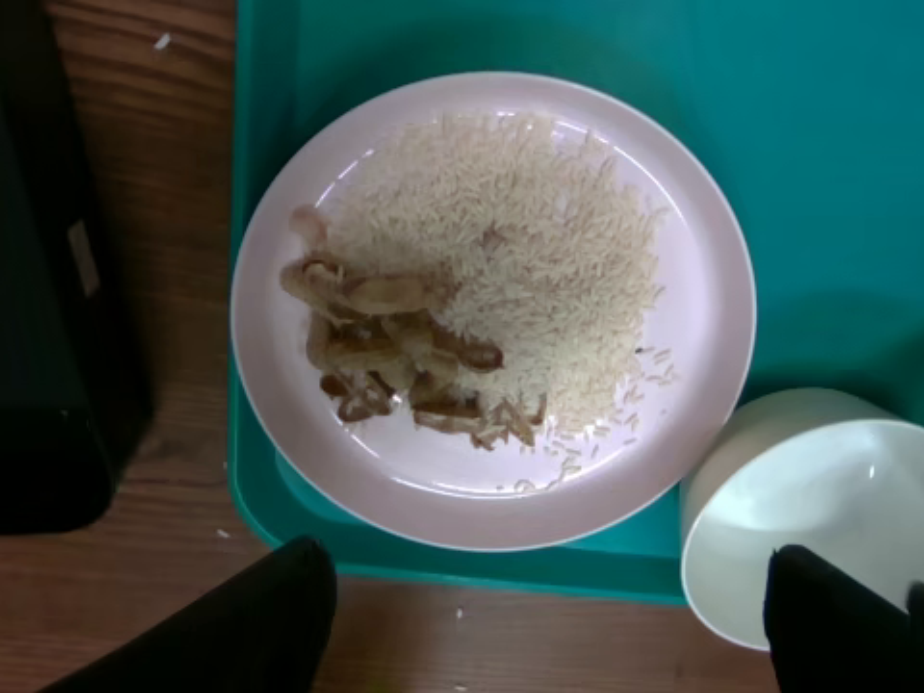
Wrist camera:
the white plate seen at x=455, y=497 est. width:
0.182 metres
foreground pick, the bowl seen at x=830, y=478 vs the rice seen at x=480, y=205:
the rice
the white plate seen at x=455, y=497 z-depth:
0.265 metres
